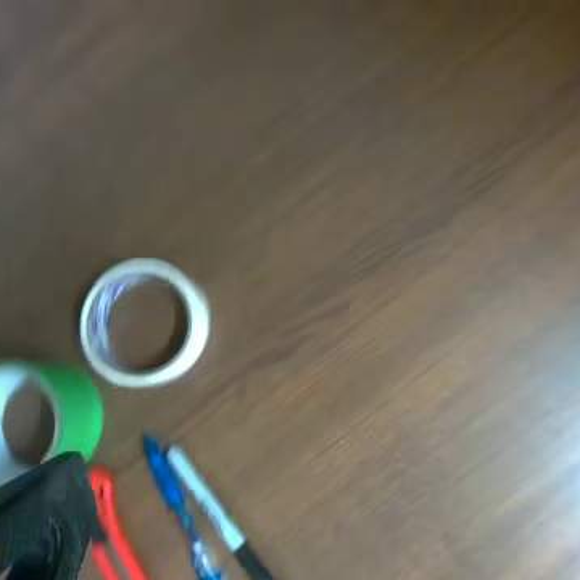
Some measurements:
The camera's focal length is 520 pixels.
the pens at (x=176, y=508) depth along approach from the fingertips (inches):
8.2
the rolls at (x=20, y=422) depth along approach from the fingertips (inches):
9.9
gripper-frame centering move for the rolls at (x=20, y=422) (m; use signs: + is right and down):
[-0.255, 0.193]
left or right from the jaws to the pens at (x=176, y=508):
left
